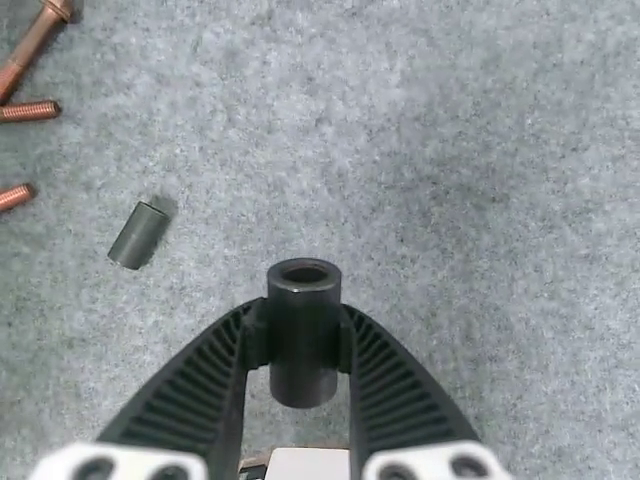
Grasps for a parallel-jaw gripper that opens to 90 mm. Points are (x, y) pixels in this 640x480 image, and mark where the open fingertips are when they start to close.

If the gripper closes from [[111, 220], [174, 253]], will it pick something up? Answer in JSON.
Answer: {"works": true}

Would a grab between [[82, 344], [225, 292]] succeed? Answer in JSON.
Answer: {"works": false, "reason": "misses"}

